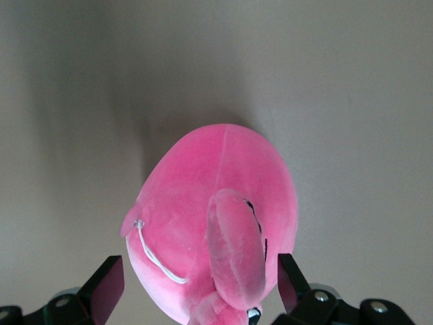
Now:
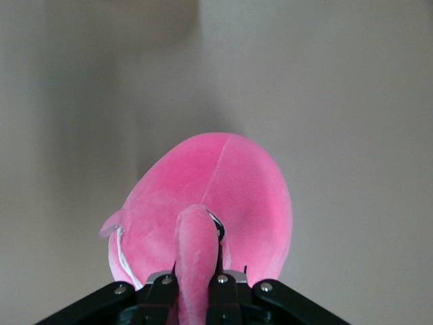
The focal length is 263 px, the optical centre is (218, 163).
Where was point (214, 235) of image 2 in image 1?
moved
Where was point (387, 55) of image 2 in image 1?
out of view
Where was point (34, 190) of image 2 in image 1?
[34, 137]
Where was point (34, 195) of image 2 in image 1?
[35, 143]
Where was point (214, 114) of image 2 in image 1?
[272, 37]
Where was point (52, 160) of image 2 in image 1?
[54, 99]
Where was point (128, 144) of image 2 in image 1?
[153, 78]
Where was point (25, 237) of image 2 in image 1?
[29, 195]
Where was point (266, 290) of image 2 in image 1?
on the gripper
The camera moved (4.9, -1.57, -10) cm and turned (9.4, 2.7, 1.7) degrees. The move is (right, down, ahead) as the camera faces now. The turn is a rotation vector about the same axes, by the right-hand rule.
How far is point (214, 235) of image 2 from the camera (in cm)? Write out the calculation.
In image 1: it moved, so can't triangulate
Depth by eye ≈ 13.6 cm
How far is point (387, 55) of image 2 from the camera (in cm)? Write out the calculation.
In image 1: out of view, so can't triangulate
Depth by eye ≈ 41.5 cm
